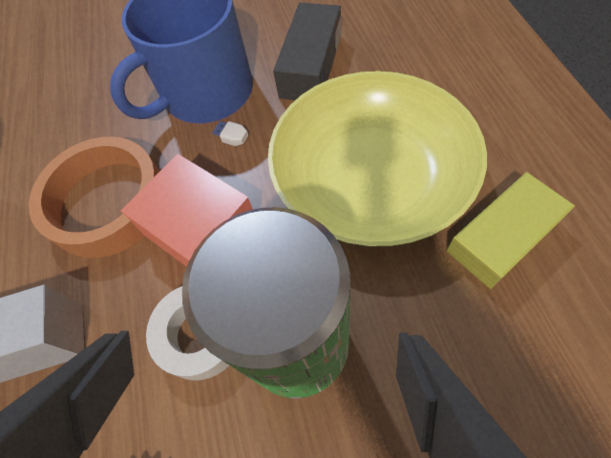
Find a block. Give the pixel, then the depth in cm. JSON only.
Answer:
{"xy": [183, 207], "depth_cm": 27.3}

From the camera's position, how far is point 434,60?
14.50 inches

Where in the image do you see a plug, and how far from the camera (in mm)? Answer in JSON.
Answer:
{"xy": [231, 133], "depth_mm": 337}

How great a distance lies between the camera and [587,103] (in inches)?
13.08

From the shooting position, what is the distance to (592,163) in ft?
1.007

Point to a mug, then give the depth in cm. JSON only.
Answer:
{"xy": [188, 68], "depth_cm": 30.6}

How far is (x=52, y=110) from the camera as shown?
0.382 meters

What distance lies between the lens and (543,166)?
1.015ft

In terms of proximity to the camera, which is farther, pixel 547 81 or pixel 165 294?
pixel 547 81

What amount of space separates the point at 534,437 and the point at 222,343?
193 millimetres

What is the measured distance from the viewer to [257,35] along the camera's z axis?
1.326 feet

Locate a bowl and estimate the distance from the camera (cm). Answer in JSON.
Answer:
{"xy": [378, 157], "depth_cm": 32.1}

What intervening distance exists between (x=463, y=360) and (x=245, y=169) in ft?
0.684

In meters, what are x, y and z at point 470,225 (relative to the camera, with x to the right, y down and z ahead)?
(0.106, -0.002, 0.266)

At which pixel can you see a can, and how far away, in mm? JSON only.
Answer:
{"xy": [272, 300], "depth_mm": 153}

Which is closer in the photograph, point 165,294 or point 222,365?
point 222,365

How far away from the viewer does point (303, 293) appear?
0.503 feet

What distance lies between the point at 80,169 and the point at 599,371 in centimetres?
39.0

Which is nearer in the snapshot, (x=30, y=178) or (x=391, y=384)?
(x=391, y=384)

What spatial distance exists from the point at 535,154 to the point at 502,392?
0.588 feet

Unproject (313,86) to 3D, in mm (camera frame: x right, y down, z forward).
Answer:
(7, -117, 340)

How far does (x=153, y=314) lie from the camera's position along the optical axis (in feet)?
0.864
